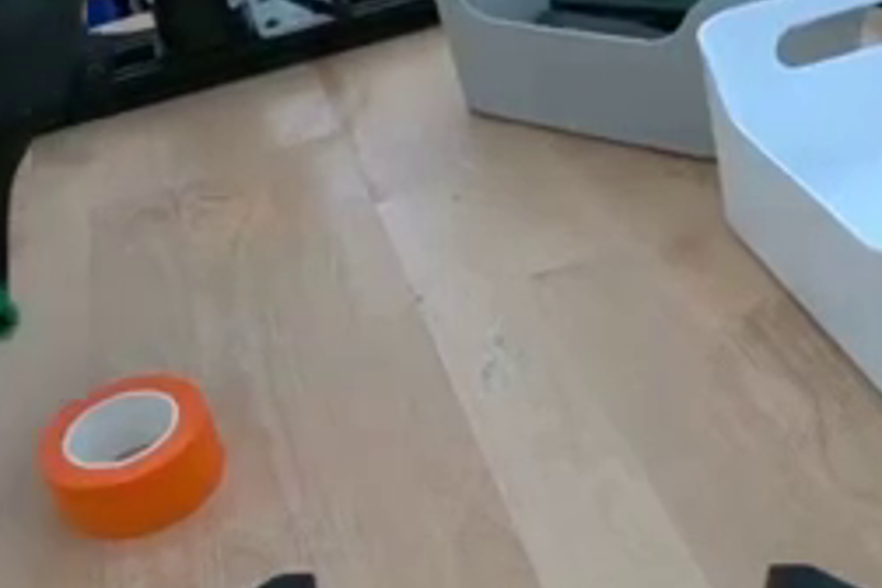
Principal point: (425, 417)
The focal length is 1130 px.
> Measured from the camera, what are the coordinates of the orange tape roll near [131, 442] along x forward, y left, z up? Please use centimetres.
[40.8, 10.6, -1.0]
